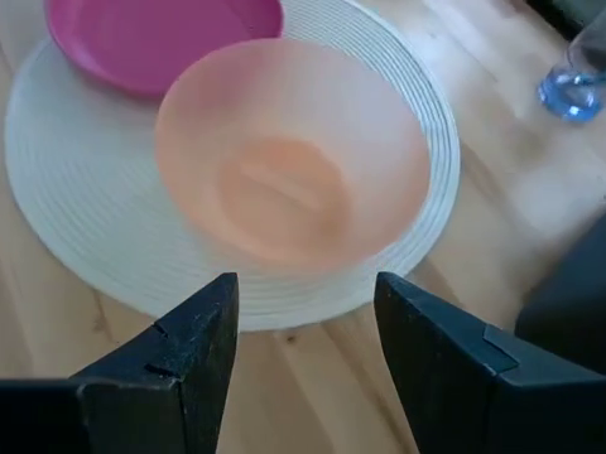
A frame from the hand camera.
Q: In terms of distance from the camera, does point (124, 54) exceed point (3, 255)? True or false?
A: true
Q: Distance of point (72, 158) relative to point (124, 54), in cm? Round it.
A: My estimate is 11 centimeters.
Q: Estimate the distance between the camera and point (540, 352). I need it in cm. Round it.
A: The camera is 7 centimeters from point (540, 352).
Q: how much further is point (138, 85) than point (479, 368) from the cam
I need it in cm. Round it.
A: That's about 26 centimeters.
Q: Give me the range from the camera to point (72, 158). I need it in cm. Round it.
A: Maybe 29 centimeters.
